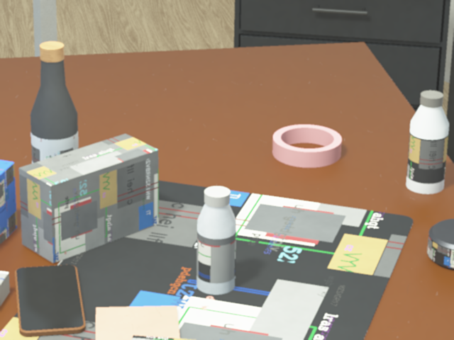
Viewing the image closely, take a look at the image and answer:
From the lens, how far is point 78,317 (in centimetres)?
177.4

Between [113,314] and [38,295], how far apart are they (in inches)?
3.81

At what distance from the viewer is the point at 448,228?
1940 millimetres

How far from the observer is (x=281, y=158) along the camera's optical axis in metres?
2.195

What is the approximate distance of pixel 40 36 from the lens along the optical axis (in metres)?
3.380

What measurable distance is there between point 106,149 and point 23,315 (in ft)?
0.913

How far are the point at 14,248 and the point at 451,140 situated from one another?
2.620 metres

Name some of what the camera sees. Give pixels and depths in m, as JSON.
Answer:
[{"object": "bottle", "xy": [428, 145], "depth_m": 2.081}, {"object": "box", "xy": [89, 197], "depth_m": 1.911}]

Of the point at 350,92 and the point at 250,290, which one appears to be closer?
the point at 250,290

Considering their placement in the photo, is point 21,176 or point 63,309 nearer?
point 63,309

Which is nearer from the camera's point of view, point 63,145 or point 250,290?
point 250,290

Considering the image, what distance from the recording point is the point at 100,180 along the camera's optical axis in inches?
75.38

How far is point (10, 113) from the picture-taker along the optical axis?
2.341 m

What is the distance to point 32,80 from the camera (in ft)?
8.091

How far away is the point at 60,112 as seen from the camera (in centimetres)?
196.0

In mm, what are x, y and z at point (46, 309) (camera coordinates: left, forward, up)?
(207, 1790, -160)

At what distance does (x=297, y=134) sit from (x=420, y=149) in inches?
9.04

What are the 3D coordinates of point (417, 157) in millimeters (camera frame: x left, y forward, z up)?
(-256, 2095, 17)
